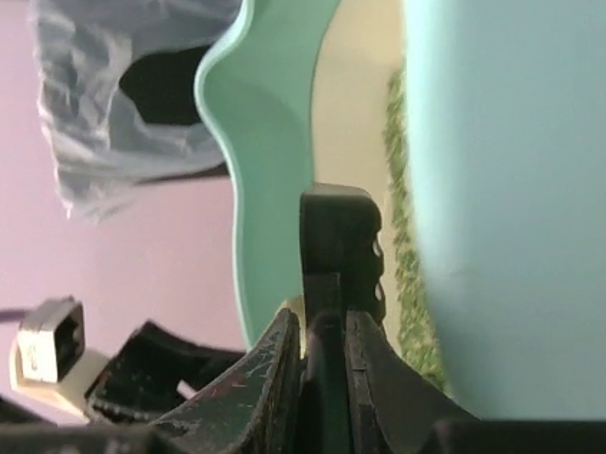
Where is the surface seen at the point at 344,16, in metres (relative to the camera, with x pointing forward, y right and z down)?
(0.375, 0.028, -0.140)

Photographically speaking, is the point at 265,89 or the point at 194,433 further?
the point at 265,89

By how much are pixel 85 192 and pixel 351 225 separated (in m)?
0.310

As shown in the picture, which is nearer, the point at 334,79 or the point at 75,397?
the point at 75,397

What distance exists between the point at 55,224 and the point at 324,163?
51.2cm

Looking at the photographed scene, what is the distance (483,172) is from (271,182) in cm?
28.7

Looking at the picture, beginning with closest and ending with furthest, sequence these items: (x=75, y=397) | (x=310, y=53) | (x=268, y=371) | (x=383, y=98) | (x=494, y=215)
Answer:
(x=268, y=371) < (x=494, y=215) < (x=75, y=397) < (x=310, y=53) < (x=383, y=98)

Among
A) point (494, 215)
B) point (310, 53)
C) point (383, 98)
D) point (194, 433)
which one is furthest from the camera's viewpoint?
point (383, 98)

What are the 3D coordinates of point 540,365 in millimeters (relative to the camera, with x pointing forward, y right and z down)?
(119, 52, 31)

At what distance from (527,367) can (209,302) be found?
74.6 centimetres

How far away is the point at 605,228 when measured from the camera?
0.123 meters

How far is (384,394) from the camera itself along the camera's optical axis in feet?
0.286

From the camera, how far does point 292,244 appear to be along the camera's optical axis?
411 millimetres

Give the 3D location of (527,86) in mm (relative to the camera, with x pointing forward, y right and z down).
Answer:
(127, 52, -32)

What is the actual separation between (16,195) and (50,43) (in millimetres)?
488

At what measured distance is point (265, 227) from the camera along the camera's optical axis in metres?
0.397

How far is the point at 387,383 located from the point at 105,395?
31.1 centimetres

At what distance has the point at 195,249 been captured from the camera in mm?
842

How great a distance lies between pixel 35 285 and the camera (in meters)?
0.777

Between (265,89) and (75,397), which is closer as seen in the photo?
(75,397)

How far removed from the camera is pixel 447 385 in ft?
0.429

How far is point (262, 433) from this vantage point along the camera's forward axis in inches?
2.86

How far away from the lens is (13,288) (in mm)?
770
